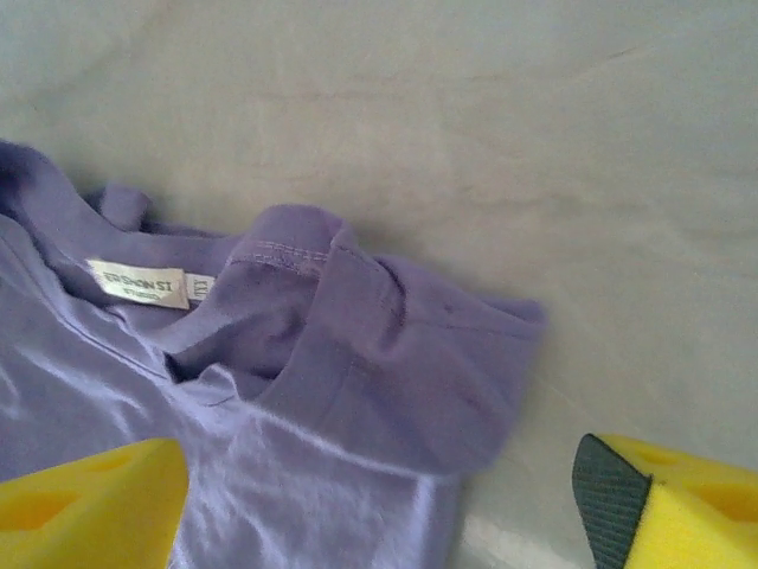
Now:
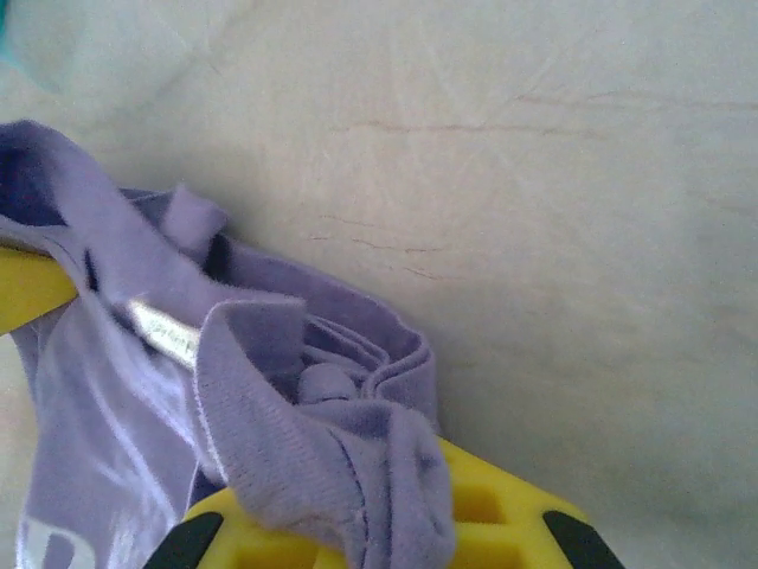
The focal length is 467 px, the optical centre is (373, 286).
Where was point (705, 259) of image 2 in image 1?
[453, 159]
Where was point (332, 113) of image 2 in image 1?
[233, 87]
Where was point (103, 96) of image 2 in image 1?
[23, 79]
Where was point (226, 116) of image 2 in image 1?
[147, 93]
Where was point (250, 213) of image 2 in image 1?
[171, 166]
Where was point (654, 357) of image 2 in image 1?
[434, 219]
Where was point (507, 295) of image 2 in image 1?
[354, 196]
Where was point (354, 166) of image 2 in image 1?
[251, 123]
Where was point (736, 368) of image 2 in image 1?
[472, 216]
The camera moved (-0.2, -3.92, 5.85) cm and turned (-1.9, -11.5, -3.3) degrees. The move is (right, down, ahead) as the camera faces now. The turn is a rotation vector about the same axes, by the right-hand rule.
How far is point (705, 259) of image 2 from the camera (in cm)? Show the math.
In image 1: (453, 159)
Lens distortion: small
Corrected for the turn = (453, 159) rotated by (1.9, 11.5, 3.3) degrees = (564, 142)
Disparity in x = 564 - 705 = -141 px
Pixels from centre = 564 - 373 = 191 px
Depth = (focal length · move right - pixels from centre · move ahead) / disparity = (467 · (-0.2) - 191 · 5.85) / (-141) = (-93.4 - 1117.35) / (-141) = -1210.75 / (-141) = 8.6 cm
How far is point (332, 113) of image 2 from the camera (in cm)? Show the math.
In image 1: (233, 87)
Lens distortion: small
Corrected for the turn = (233, 87) rotated by (1.9, 11.5, 3.3) degrees = (341, 71)
Disparity in y = 71 - 113 = -42 px
Pixels from centre = 71 - 286 = -215 px
Depth = (focal length · move down - pixels from centre · move ahead) / disparity = (467 · (-3.92) - (-215) · 5.85) / (-42) = (-1830.64 - (-1257.75)) / (-42) = -572.89 / (-42) = 13.6 cm
